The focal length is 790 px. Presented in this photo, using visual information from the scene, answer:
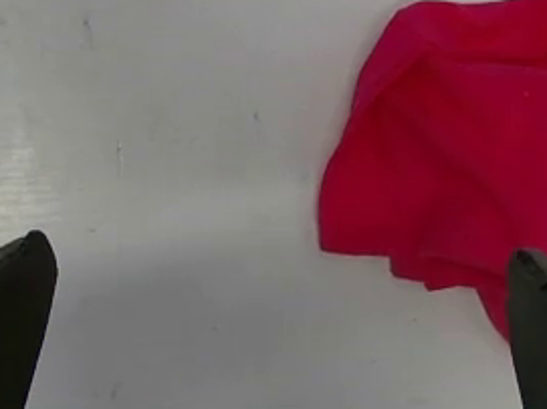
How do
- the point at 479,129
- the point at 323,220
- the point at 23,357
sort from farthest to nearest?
the point at 323,220
the point at 479,129
the point at 23,357

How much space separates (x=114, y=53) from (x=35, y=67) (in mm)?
34

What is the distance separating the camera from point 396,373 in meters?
0.38

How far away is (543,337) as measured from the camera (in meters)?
0.13

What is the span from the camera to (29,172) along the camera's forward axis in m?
0.34

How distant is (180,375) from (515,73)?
20.2 cm

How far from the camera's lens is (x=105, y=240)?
0.35m

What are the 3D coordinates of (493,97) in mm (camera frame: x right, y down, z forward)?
(98, -48, 345)

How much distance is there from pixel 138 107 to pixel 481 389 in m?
0.22

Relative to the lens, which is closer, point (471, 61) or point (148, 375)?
point (148, 375)

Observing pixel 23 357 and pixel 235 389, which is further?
pixel 235 389

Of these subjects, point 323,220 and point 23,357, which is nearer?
point 23,357

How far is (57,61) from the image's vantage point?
1.134ft

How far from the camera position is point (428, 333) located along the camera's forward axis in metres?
0.39

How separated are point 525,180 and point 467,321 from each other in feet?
0.31

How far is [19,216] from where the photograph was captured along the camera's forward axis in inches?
13.32

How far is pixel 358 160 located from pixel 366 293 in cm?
6.5

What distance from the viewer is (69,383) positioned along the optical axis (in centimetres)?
34.1

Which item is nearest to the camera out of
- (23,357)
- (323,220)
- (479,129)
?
(23,357)

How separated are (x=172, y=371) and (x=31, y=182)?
0.336ft

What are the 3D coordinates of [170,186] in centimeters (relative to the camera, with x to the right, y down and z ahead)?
(-4.6, -0.8, 35.7)

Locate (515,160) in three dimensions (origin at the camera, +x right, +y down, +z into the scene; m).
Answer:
(0.104, -0.019, 0.334)

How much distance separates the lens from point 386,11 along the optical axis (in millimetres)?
391
